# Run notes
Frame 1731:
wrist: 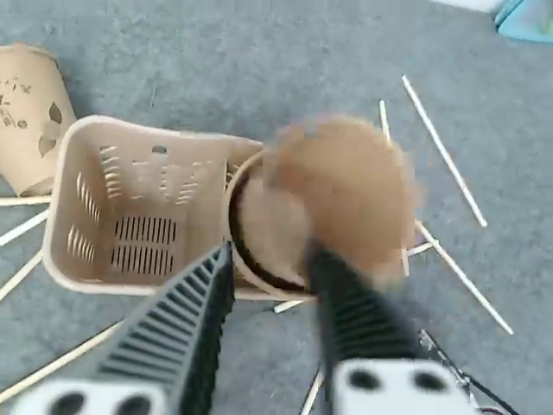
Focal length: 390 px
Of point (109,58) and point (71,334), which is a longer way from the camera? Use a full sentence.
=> For point (109,58) versus point (71,334), the deeper object is point (109,58).
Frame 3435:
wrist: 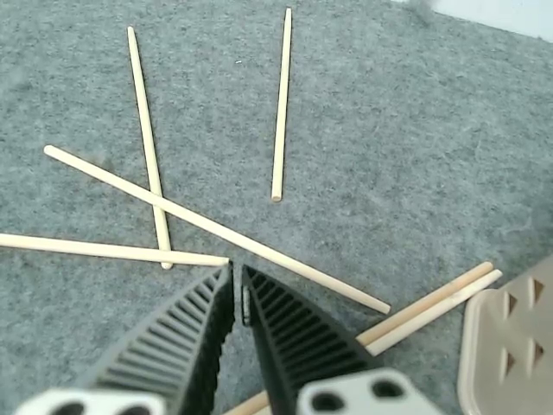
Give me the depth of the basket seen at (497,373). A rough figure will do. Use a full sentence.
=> Along the camera's viewing axis, the basket seen at (497,373) is 6 inches out.
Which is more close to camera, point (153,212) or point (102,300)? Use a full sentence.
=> When point (153,212) and point (102,300) are compared by distance to the camera, the closer is point (102,300).
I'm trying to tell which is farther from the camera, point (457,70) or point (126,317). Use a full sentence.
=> From the camera's viewpoint, the farther of point (457,70) and point (126,317) is point (457,70).
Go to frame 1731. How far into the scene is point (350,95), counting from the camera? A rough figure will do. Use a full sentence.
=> In camera coordinates, point (350,95) has a depth of 17 inches.
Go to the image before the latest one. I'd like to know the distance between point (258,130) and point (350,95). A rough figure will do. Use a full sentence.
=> The actual distance between point (258,130) and point (350,95) is close to 5 inches.
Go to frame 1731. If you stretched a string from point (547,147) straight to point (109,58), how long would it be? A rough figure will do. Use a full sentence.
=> A string stretched from point (547,147) to point (109,58) would measure 21 inches.
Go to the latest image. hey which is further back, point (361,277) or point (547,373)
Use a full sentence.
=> Comparing point (361,277) with point (547,373), the object at greater depth is point (361,277).
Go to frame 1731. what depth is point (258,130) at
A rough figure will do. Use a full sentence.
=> Point (258,130) is at a depth of 15 inches.
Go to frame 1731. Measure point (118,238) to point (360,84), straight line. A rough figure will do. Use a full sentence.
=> Going straight from point (118,238) to point (360,84) covers 12 inches.
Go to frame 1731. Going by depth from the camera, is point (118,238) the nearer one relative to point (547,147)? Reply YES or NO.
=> YES
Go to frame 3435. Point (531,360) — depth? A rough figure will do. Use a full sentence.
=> Seen from the camera, point (531,360) lies at a depth of 6 inches.
